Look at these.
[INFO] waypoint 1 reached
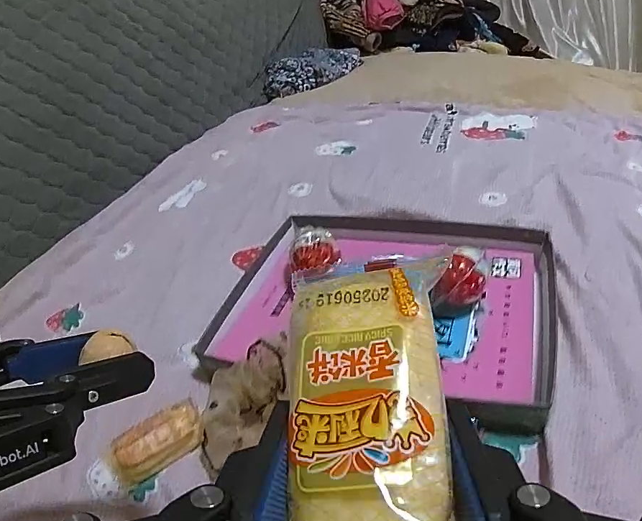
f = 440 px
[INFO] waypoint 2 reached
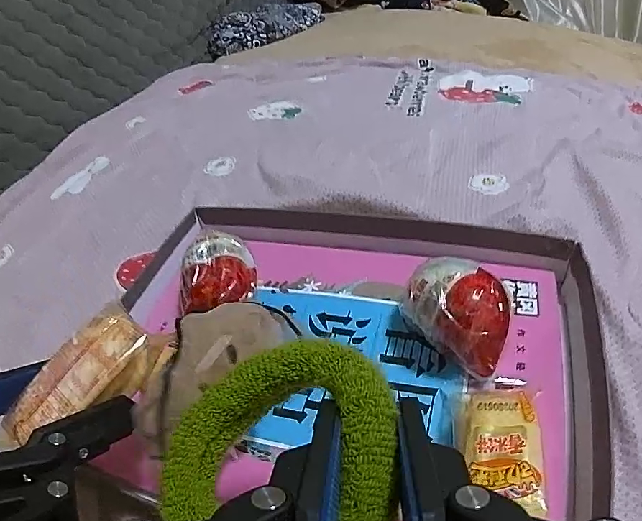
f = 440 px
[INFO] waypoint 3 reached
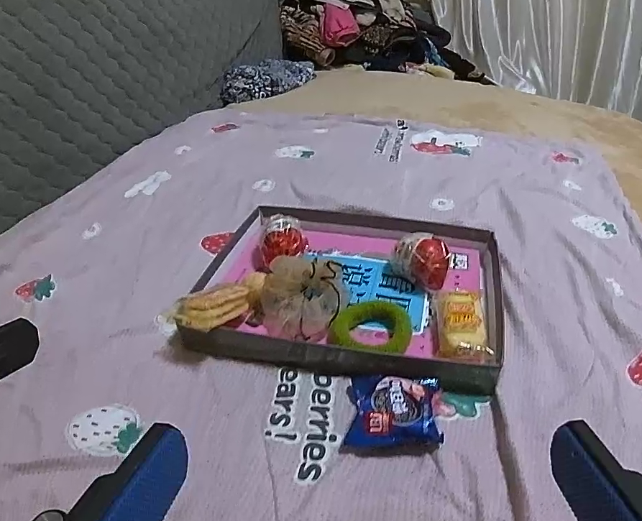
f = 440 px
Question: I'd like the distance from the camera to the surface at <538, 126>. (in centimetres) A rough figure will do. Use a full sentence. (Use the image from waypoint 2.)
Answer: The range from the camera to the surface at <538, 126> is 46 cm.

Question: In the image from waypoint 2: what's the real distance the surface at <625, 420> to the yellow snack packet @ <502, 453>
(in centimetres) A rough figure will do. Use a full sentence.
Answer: The distance of the surface at <625, 420> from the yellow snack packet @ <502, 453> is about 9 cm.

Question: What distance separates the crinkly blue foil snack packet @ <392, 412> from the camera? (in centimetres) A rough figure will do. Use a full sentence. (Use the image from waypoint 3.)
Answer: The crinkly blue foil snack packet @ <392, 412> sits 31 cm from the camera.

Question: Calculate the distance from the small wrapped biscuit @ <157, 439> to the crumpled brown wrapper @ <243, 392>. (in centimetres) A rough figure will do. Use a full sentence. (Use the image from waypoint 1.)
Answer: Taking depth into account, the small wrapped biscuit @ <157, 439> and the crumpled brown wrapper @ <243, 392> are 8 cm apart.

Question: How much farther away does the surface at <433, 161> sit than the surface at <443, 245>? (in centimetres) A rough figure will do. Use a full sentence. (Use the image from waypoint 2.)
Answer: Depth-wise, the surface at <433, 161> exceeds the surface at <443, 245> by 10 cm.

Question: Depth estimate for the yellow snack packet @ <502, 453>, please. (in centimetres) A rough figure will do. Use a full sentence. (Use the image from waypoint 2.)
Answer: The estimated depth of the yellow snack packet @ <502, 453> from the camera is 17 cm.

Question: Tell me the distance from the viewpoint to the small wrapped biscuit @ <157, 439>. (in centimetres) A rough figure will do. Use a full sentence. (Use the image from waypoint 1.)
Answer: The image puts the small wrapped biscuit @ <157, 439> at a depth of 31 cm.

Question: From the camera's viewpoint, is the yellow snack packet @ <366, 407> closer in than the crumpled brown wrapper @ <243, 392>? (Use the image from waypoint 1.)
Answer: Yes

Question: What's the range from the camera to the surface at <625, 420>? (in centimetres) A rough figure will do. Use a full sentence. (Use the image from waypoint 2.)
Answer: The estimated depth of the surface at <625, 420> from the camera is 19 cm.

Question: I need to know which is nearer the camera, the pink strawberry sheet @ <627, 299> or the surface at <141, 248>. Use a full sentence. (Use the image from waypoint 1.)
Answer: From the camera's viewpoint, the closer of the pink strawberry sheet @ <627, 299> and the surface at <141, 248> is the pink strawberry sheet @ <627, 299>.

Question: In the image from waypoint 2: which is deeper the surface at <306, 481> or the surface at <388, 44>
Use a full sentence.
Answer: Between the surface at <306, 481> and the surface at <388, 44>, the more distant from the lens is the surface at <388, 44>.

